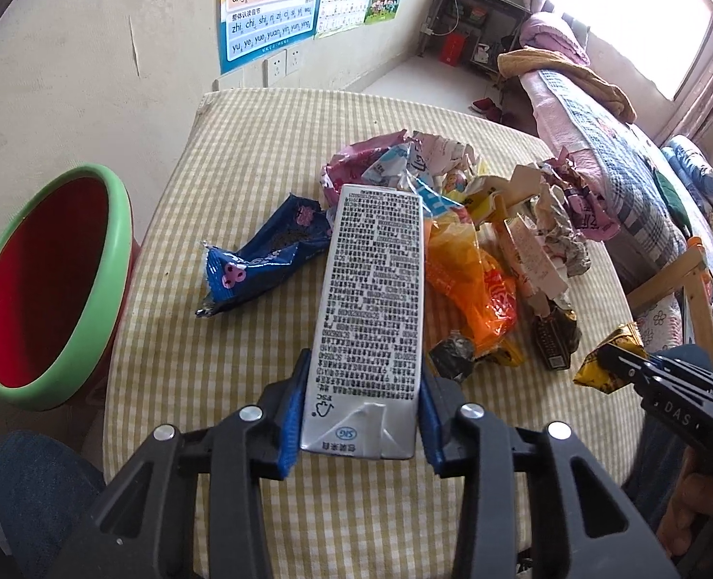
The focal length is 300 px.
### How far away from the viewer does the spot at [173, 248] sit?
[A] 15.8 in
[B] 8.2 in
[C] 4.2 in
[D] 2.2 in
B

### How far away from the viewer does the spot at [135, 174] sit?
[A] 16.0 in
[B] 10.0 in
A

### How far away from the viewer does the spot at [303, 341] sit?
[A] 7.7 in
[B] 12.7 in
A

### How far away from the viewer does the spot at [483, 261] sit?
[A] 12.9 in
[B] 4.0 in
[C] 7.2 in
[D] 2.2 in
C

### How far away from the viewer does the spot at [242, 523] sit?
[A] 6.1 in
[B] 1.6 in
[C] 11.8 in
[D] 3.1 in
B

